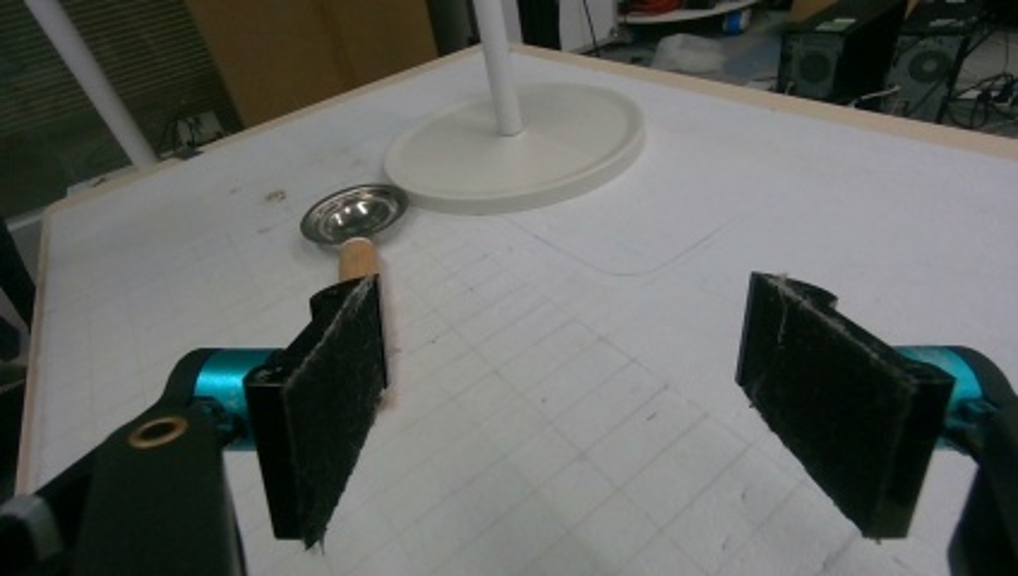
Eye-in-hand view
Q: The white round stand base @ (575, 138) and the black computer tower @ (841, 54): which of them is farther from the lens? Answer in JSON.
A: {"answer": "black computer tower"}
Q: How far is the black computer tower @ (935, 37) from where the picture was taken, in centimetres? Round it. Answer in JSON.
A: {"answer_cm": 127}
